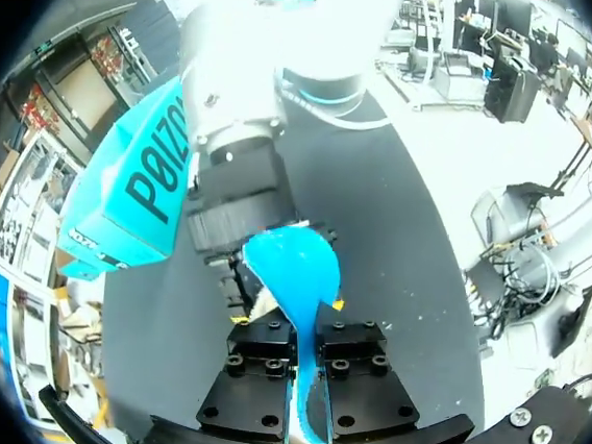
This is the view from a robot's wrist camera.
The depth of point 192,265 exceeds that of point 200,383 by 9.1 centimetres.
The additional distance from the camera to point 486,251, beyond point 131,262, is 35.1 centimetres.
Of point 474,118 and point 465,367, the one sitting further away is point 474,118.
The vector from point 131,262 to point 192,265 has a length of 15.6 centimetres.
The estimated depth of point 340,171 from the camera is 31.5 centimetres.
